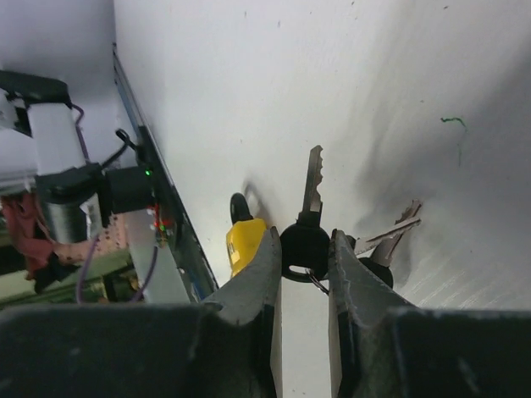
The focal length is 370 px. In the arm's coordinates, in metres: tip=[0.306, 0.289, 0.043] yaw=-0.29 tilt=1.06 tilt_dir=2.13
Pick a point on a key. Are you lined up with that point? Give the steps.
Key: pixel (306, 237)
Going straight down, the gripper lands at: (372, 219)
Error right in the picture ≈ 0.005 m, after correcting for the viewing angle (in raw pixels, the point is left of the landing spot)
Error up in the picture ≈ 0.003 m
Picture right, in the arm's axes = (cos(yaw), sin(yaw)) = (cos(-0.29), sin(-0.29)) = (0.958, -0.286)
Picture up, in the arm's axes = (-sin(yaw), cos(yaw)) = (0.286, 0.958)
Move = error right · picture right + error up · picture up = 0.005 · (0.958, -0.286) + 0.003 · (0.286, 0.958) = (0.006, 0.001) m
Target = tip + move = (0.306, 0.289) + (0.006, 0.001) = (0.312, 0.290) m
Distance to move = √(0.006² + 0.001²) = 0.006 m
Lined up (within 0.02 m)? 0.006 < 0.02, so yes
